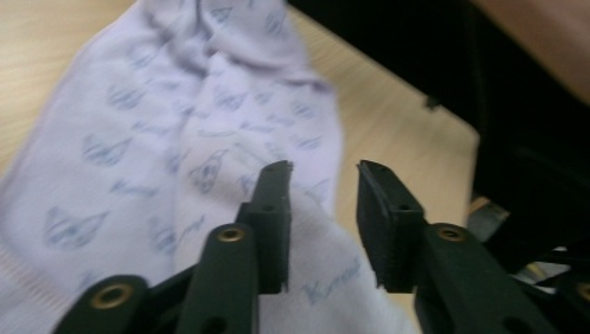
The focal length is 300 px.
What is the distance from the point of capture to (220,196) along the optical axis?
21.0cm

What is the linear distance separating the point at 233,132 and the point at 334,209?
0.358 ft

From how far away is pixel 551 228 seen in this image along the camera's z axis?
41.4 centimetres

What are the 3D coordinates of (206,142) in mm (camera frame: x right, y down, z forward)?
(-69, -19, 235)

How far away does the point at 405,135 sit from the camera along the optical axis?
0.396 meters

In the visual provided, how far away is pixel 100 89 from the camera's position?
0.816 ft

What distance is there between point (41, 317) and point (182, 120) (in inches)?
6.46

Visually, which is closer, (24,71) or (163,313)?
(163,313)

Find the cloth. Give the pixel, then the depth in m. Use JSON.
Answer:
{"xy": [160, 139], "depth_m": 0.238}

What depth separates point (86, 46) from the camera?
0.909ft

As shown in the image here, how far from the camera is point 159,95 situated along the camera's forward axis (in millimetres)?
271

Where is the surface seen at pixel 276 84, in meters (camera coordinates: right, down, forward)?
(-0.021, -0.093, 0.337)

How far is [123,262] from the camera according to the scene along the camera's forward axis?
171 mm

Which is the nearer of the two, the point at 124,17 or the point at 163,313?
the point at 163,313

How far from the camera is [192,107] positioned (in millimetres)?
272

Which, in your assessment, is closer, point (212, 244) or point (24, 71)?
point (212, 244)

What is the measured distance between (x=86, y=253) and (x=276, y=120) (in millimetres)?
193

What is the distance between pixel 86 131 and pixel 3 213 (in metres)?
0.075
